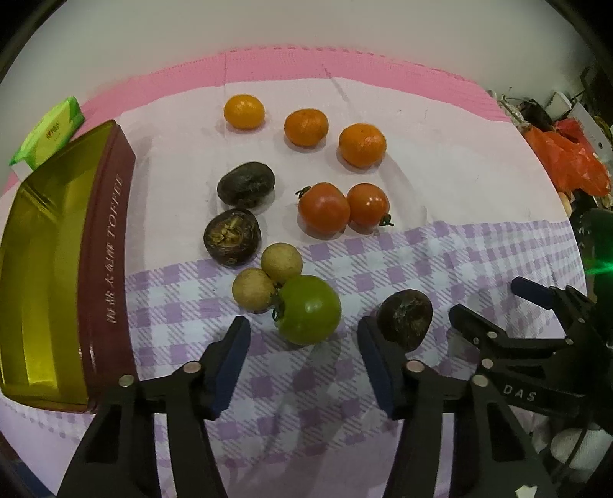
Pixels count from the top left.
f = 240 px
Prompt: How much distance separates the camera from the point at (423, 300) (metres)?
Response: From the lens, the point at (423, 300) is about 0.126 metres away.

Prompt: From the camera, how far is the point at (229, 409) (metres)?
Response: In this image, the depth of the point at (229, 409) is roughly 0.115 metres.

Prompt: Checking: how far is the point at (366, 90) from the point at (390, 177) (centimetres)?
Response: Measured point to point, the point at (366, 90) and the point at (390, 177) are 16.8 centimetres apart.

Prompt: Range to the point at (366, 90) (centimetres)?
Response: The point at (366, 90) appears at a camera distance of 25.0 centimetres.

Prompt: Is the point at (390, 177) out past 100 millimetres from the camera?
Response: Yes

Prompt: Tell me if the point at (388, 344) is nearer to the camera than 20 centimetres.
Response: Yes

